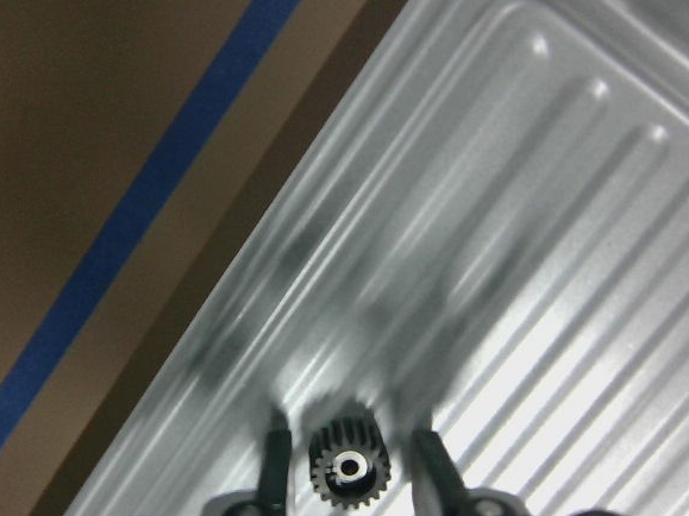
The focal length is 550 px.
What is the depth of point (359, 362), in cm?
14.9
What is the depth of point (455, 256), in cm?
14.3
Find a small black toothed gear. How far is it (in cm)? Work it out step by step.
Pixel: (349, 457)
Opposite edges: (349, 416), (349, 505)
Size in pixels = 505 - 416 = 89 px
True size ≈ 2.2 cm
Depth = focal length · true size / size in pixels = 550 · 2.2 / 89 = 13.6 cm
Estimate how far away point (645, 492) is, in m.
0.15
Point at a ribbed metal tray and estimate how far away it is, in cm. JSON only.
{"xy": [465, 263], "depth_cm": 14.4}
